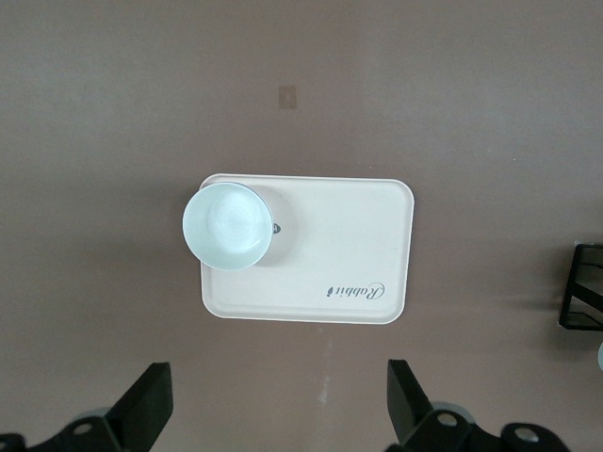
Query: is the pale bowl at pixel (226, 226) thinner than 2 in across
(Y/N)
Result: N.
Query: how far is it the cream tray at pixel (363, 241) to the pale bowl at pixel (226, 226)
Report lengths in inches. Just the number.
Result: 7.8
